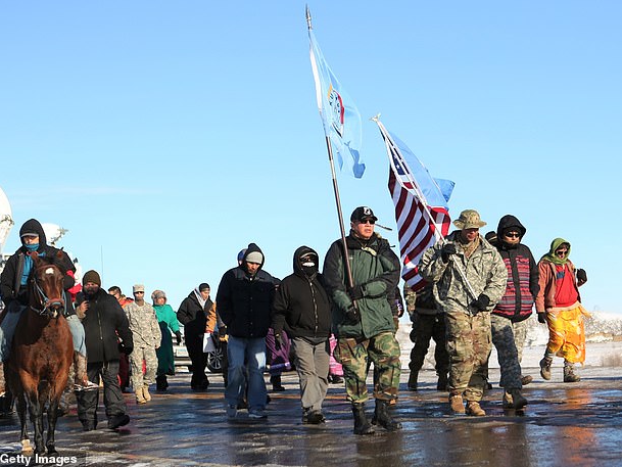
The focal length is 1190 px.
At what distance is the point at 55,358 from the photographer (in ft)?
38.2

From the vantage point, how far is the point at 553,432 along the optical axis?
34.6ft

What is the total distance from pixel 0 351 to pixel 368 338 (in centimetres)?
374

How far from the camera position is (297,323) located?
1339 cm

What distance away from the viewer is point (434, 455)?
9.48 metres

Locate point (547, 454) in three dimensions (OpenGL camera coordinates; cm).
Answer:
(182, -169, -916)

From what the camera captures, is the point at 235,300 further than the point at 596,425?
Yes

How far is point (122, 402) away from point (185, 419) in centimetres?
101

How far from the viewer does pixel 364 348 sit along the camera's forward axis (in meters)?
11.6

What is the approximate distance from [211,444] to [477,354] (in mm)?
3055

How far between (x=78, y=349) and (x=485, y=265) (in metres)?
4.36

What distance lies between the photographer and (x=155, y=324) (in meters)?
19.3

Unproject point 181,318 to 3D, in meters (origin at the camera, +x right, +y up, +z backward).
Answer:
(-2.40, -1.57, -22.08)

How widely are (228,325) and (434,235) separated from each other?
2714 millimetres

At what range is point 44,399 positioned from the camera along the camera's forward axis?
1177 cm

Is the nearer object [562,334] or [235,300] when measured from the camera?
[235,300]

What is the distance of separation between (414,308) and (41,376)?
7.14 meters

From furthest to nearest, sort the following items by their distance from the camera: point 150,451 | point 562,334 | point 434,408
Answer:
point 562,334
point 434,408
point 150,451

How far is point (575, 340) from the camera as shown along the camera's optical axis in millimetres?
17374

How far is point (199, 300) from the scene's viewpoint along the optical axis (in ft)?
72.5

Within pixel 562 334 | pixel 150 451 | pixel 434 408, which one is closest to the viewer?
pixel 150 451

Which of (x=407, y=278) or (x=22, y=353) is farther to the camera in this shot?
(x=407, y=278)

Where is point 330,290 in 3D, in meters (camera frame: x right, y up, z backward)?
(0.19, -0.56, -11.67)
